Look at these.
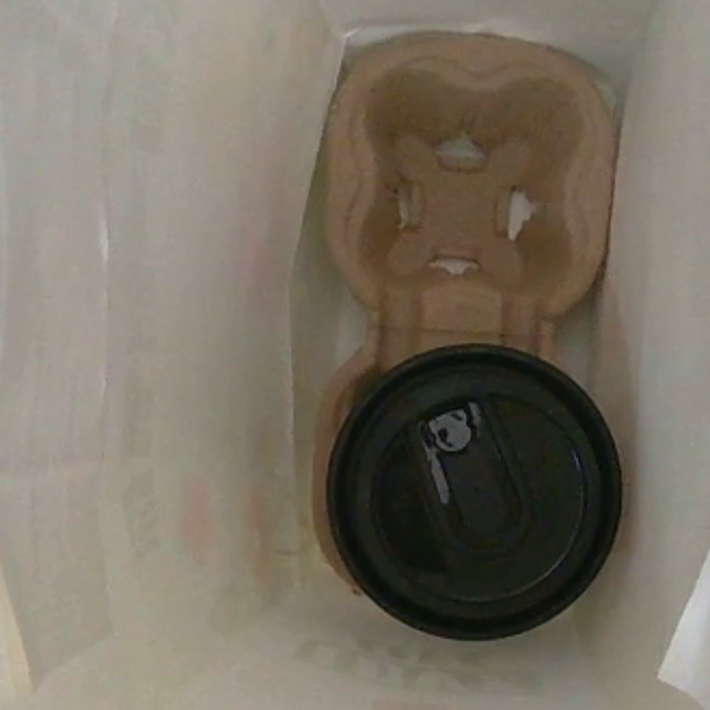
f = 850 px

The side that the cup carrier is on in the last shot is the right.
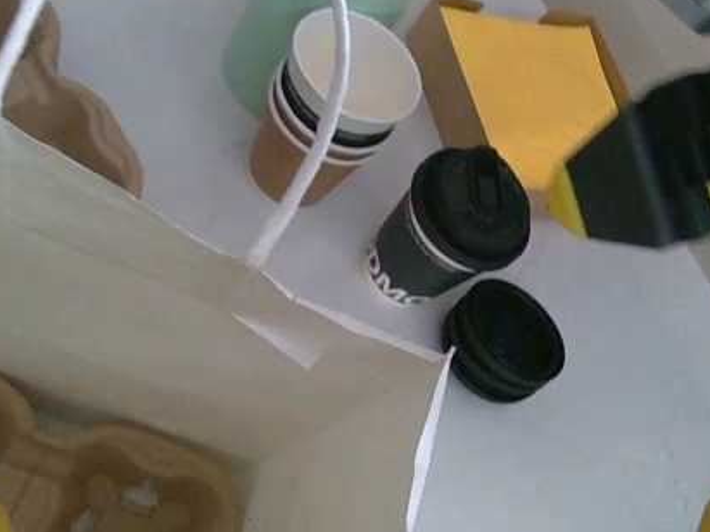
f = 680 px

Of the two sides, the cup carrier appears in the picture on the left.
